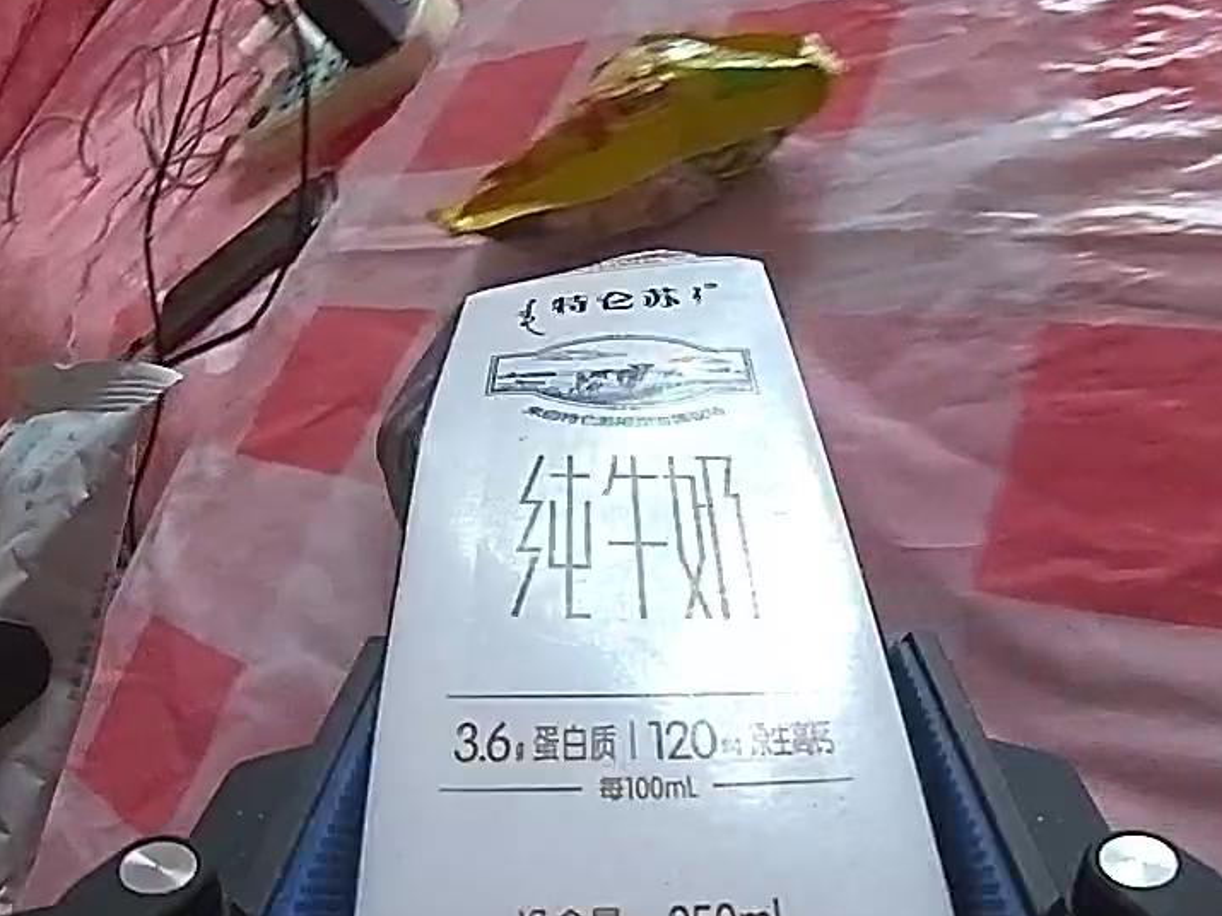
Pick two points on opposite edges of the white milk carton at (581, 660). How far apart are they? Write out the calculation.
True size ≈ 5.3 cm
Edges: (385, 645), (894, 685)
Size in the image = √((894 − 385)² + (685 − 645)²) = 511 px
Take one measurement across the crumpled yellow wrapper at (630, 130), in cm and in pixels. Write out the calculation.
True size ≈ 3.9 cm
Edges: (587, 83), (697, 205)
Size in the image = √((697 − 587)² + (205 − 83)²) = 164 px
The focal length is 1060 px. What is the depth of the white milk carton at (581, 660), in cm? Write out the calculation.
Distance from the camera = focal length × true size / size in the image = 1060 × 5.3 / 511 = 11.0 cm
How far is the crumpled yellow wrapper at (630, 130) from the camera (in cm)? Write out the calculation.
Distance from the camera = focal length × true size / size in the image = 1060 × 3.9 / 164 = 25.2 cm
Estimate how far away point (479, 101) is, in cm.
34.5
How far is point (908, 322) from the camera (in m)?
0.202
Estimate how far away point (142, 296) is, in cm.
66.9
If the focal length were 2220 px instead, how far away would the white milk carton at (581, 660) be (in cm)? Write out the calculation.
Distance from the camera = focal length × true size / size in the image = 2220 × 5.3 / 511 = 23.0 cm
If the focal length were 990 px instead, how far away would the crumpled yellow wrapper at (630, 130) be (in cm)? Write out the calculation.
Distance from the camera = focal length × true size / size in the image = 990 × 3.9 / 164 = 23.5 cm
